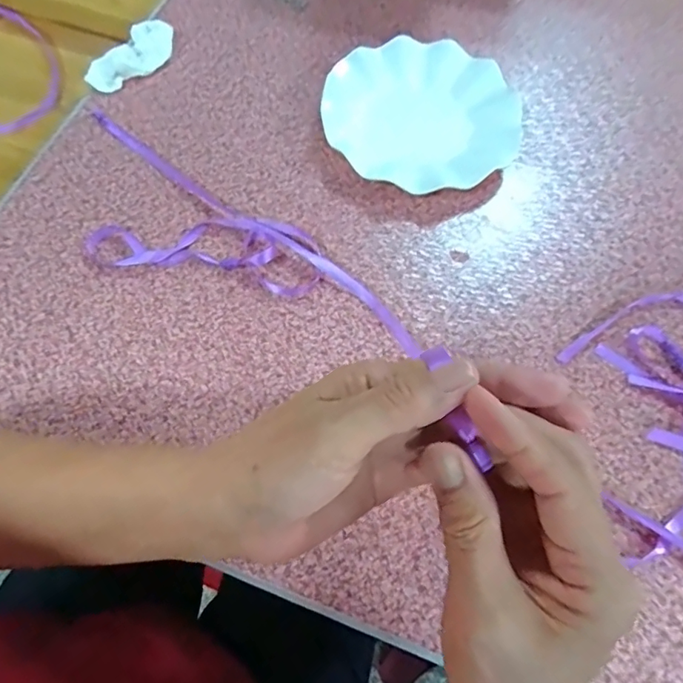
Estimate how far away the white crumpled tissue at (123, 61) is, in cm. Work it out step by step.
Endpoints: (96, 90), (170, 25)
True size ~ 10.0 cm
Apparent size = sqrt((170 - 96)**2 + (90 - 25)**2) = 98 px
Focal length ~ 480 px
Distance = focal length * true size / apparent size = 480 * 10.0 / 98 = 49.0 cm
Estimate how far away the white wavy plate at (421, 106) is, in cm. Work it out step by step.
Endpoints: (320, 114), (522, 114)
True size ~ 19.3 cm
Apparent size = 522 - 320 = 202 px
Distance = focal length * true size / apparent size = 480 * 19.3 / 202 = 45.9 cm
